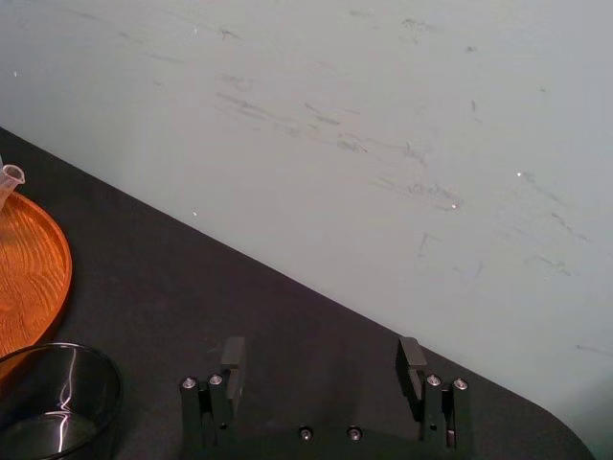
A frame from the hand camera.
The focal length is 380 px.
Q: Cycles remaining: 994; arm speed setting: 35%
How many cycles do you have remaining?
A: 994 cycles
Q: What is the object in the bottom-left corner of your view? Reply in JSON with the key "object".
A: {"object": "dark transparent cup"}
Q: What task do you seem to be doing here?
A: Unclear; perhaps handling items on a table
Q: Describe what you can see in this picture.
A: Your open black gripper is over a dark tabletop beside a scuffed pale surface, with a dark see-through cup, a round orange-brown wooden plate or tray and part of a clear vessel at the left.
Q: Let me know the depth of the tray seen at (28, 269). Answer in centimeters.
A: 30.5cm
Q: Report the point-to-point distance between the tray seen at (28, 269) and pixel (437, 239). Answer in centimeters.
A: 37.2cm
